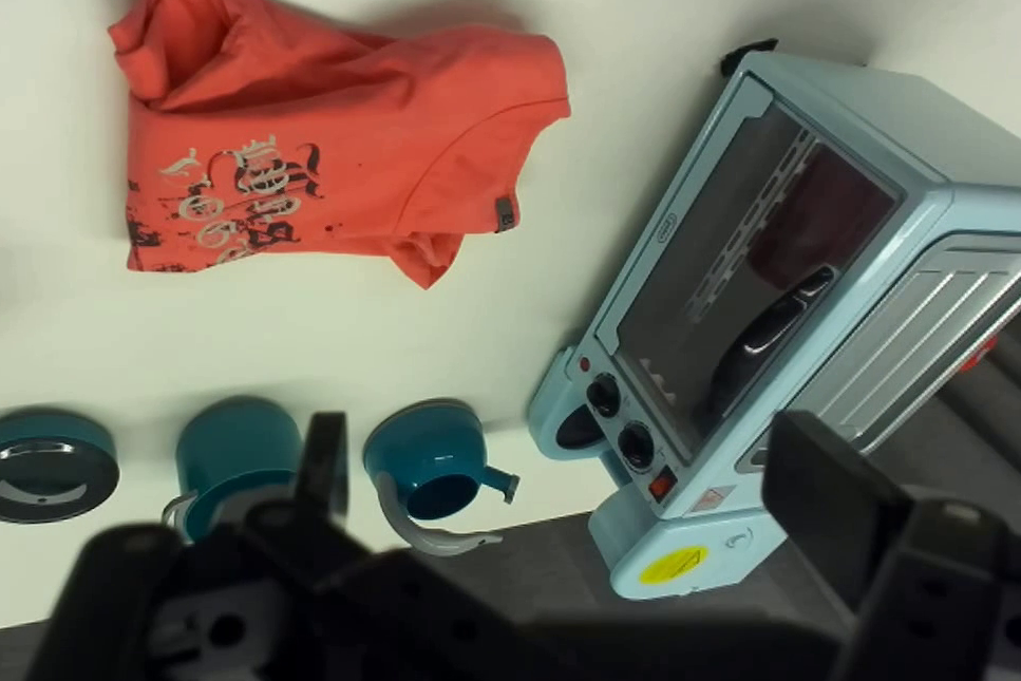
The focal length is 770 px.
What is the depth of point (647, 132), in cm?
58.9
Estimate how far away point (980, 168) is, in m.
0.463
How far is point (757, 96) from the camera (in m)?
0.526
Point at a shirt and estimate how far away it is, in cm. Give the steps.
Pixel: (357, 140)
Opposite edges: (129, 113), (536, 138)
Size in pixels = sqrt((536 - 129)^2 + (138 - 113)^2) = 408 px
True size ≈ 25.3 cm
Depth = focal length * true size / size in pixels = 770 * 25.3 / 408 = 47.7 cm
